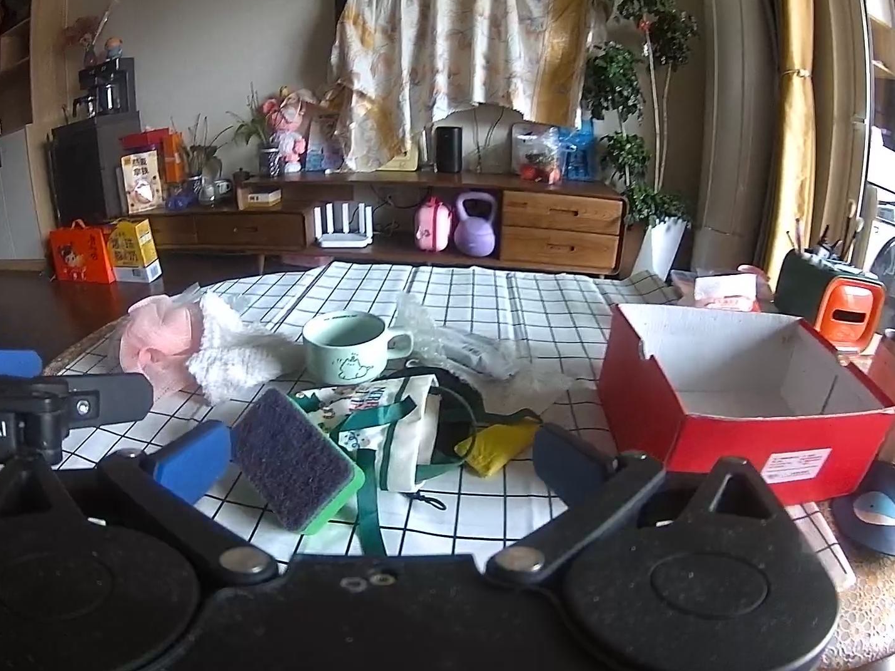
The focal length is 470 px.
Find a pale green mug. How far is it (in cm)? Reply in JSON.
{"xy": [350, 349], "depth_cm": 43.6}
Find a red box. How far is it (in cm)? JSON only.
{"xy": [694, 386], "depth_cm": 45.3}
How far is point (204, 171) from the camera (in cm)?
227.5
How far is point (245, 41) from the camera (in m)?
1.97
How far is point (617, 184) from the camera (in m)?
1.76
